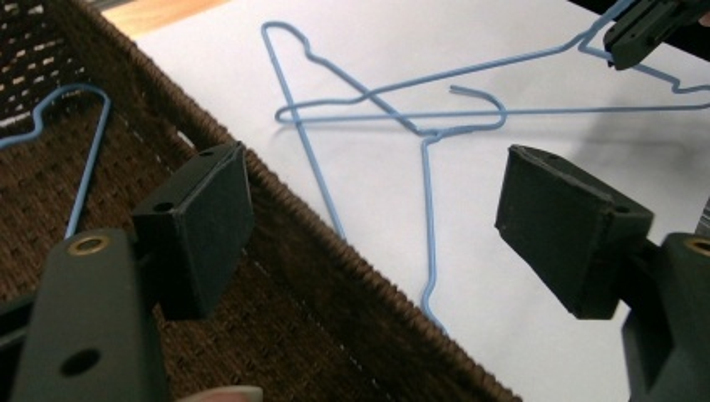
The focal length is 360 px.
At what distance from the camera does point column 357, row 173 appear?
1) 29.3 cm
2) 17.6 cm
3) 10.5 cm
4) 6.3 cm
1) 29.3 cm
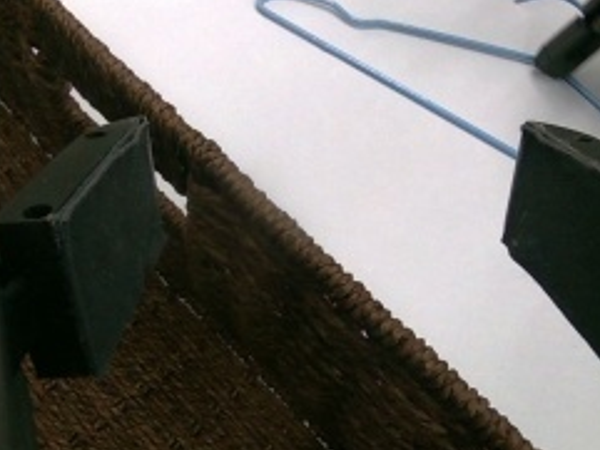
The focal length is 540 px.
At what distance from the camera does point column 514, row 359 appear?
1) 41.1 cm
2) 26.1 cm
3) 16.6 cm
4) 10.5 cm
2) 26.1 cm
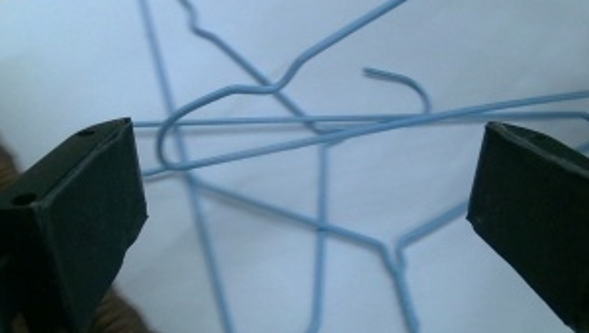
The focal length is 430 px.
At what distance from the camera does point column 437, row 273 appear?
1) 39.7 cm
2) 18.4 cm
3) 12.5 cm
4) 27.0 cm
4) 27.0 cm
